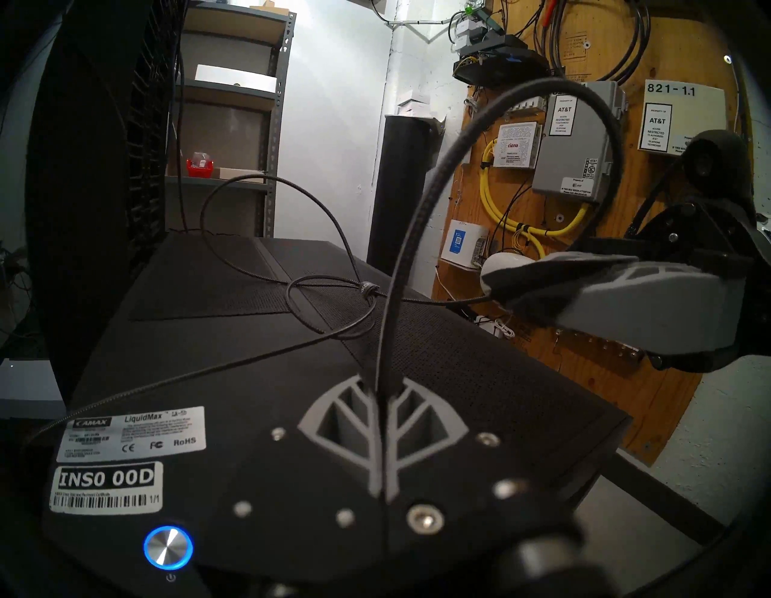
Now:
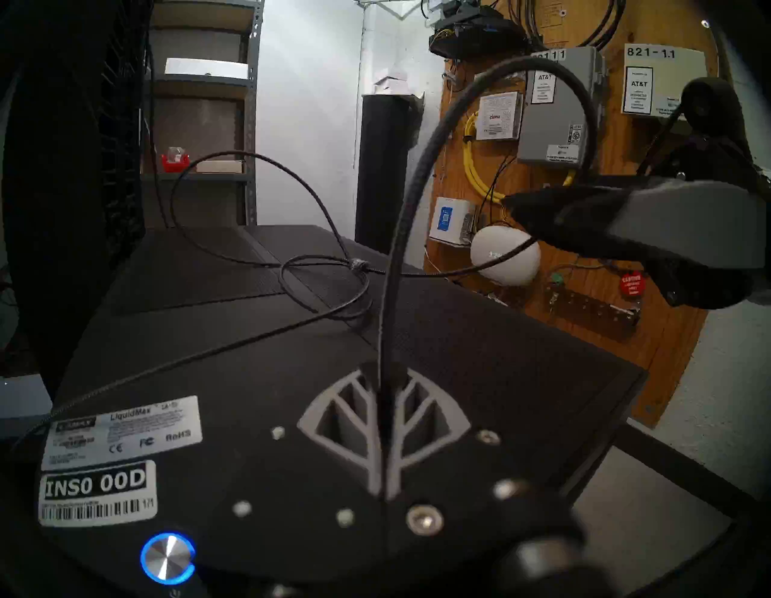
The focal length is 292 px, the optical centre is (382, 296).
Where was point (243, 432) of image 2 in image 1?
[242, 444]
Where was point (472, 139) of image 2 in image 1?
[489, 165]
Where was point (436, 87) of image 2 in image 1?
[457, 112]
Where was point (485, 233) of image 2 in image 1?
[496, 259]
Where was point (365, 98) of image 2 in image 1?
[388, 118]
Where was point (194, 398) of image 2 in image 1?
[201, 409]
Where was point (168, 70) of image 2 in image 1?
[198, 77]
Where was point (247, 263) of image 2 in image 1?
[259, 278]
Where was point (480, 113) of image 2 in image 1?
[499, 141]
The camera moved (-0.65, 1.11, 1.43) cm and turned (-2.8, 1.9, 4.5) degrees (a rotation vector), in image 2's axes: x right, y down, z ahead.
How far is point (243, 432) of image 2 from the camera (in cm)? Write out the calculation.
Match in image 1: (242, 444)
Lens distortion: too large to triangulate
Depth: about 11.2 cm
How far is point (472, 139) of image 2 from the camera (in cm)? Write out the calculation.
Match in image 1: (489, 165)
Lens distortion: small
With the camera's turn undone = (489, 165) rotated by (2.8, -1.9, -4.5) degrees = (469, 141)
Shift in x = 469 - 472 = -3 px, too small to triangulate
Depth: about 120.8 cm
